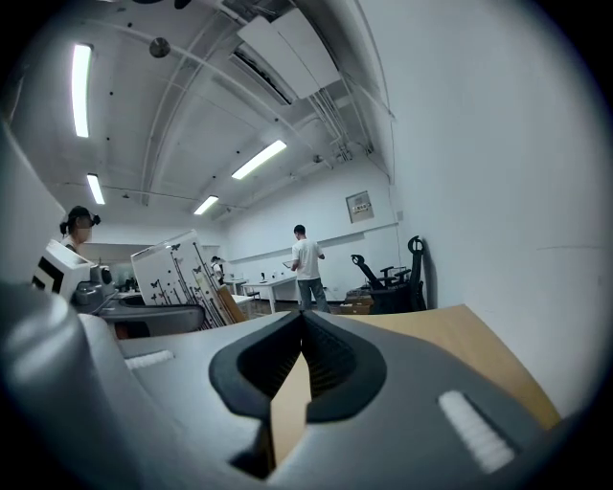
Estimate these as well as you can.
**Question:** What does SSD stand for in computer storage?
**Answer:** Solid-state drive

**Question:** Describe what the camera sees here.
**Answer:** A fisheye view over a grey gripper with black fingers shows a white-walled room with a person in a white T-shirt standing near a desk, another person at the left, and black office chairs on the right.

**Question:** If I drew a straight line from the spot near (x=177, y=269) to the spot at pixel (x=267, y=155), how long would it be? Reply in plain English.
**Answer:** The direct distance between the spot near (x=177, y=269) and the spot at pixel (x=267, y=155) works out to 2.33 metres.

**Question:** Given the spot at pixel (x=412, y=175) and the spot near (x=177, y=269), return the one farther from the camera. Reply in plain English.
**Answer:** Between the spot at pixel (x=412, y=175) and the spot near (x=177, y=269), the greater distance from the camera belongs to the spot at pixel (x=412, y=175).

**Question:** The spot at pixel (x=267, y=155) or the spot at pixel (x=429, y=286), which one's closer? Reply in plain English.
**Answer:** Of the spot at pixel (x=429, y=286) and the spot at pixel (x=267, y=155), the lower depth value goes to the spot at pixel (x=429, y=286).

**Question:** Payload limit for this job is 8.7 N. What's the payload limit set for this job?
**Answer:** 8.7 N

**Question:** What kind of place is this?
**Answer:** It's an indoor workspace or lab with white walls, desks and strip lights on the ceiling.

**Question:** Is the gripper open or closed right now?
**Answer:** The black fingers look nearly closed, meeting at the far end with a gap nearer the camera.

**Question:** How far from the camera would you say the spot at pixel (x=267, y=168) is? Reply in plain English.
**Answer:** Relative to the camera, the spot at pixel (x=267, y=168) sits at a depth of 3.02 metres.

